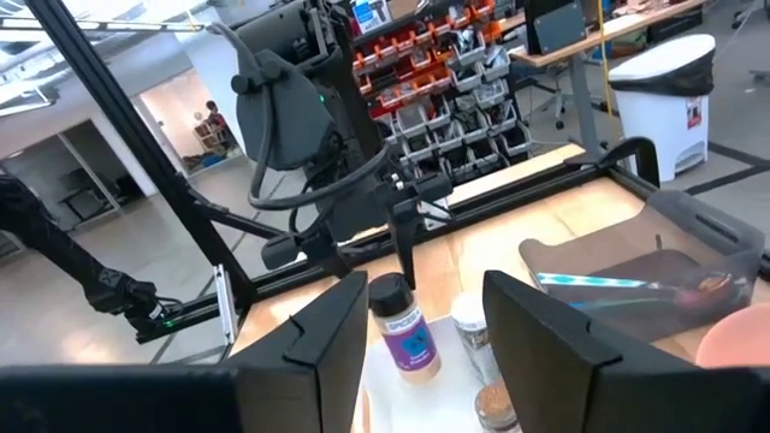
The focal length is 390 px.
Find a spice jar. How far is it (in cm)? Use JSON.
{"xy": [400, 319], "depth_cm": 36.4}
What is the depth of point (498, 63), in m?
2.120
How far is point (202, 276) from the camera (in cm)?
324.4
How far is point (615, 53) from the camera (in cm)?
330.5
